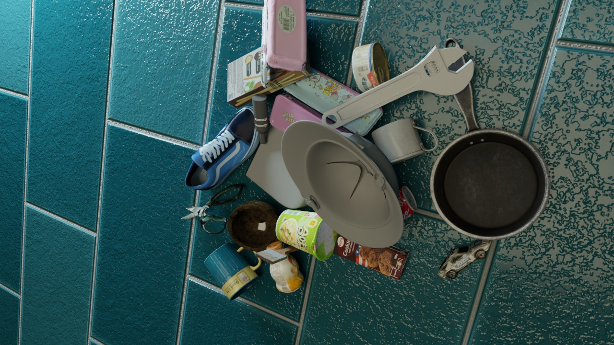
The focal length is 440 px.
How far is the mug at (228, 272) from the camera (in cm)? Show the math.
Opposite edges: (216, 249), (248, 287)
Real size: about 11.4 cm
Size in pixels = sqrt((248 - 216)^2 + (287 - 249)^2) = 50 px
Depth = focal length * real size / size in pixels = 440 * 11.4 / 50 = 100.3 cm
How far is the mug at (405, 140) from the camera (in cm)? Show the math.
Opposite edges: (379, 148), (430, 130)
Real size: about 9.8 cm
Size in pixels = sqrt((430 - 379)^2 + (148 - 130)^2) = 54 px
Depth = focal length * real size / size in pixels = 440 * 9.8 / 54 = 79.9 cm
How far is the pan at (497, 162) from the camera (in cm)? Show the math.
Opposite edges: (469, 83), (470, 237)
Real size: about 26.5 cm
Size in pixels = sqrt((470 - 469)^2 + (237 - 83)^2) = 154 px
Depth = focal length * real size / size in pixels = 440 * 26.5 / 154 = 75.7 cm
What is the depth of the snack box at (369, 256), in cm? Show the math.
Opposite edges: (335, 245), (405, 266)
Real size: about 14.5 cm
Size in pixels = sqrt((405 - 335)^2 + (266 - 245)^2) = 73 px
Depth = focal length * real size / size in pixels = 440 * 14.5 / 73 = 87.4 cm
